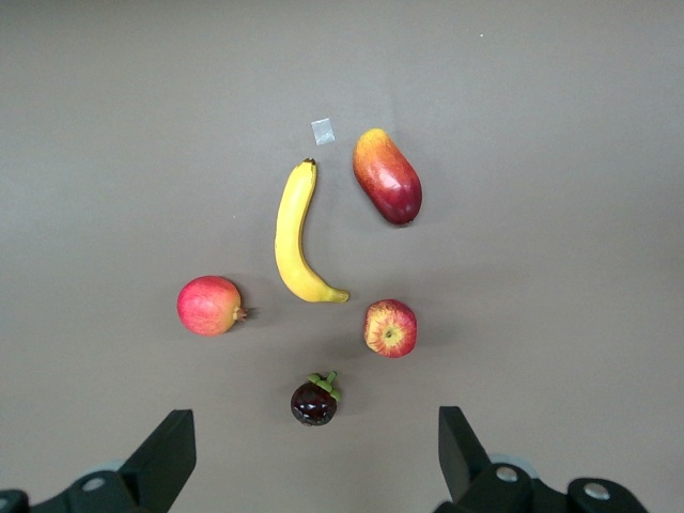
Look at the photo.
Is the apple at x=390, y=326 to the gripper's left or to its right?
From what I can see, right.
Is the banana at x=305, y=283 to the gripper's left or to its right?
From what I can see, left.
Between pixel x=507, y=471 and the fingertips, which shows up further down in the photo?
Pixel x=507, y=471 is further down in the photo.
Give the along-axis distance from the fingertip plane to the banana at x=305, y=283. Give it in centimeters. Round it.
Around 37 cm forward.
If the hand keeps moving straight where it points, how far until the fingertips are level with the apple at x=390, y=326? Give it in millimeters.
The apple at x=390, y=326: 335 mm.
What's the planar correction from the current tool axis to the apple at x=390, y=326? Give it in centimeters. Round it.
Move 6 cm right and 5 cm down.
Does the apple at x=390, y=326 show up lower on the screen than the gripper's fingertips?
No.
